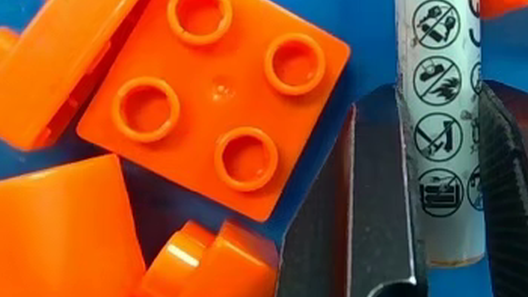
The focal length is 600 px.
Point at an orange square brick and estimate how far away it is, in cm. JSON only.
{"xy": [213, 94], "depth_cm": 9.6}
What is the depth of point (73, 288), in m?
0.082
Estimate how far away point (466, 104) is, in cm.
9.5
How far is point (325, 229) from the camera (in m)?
0.067
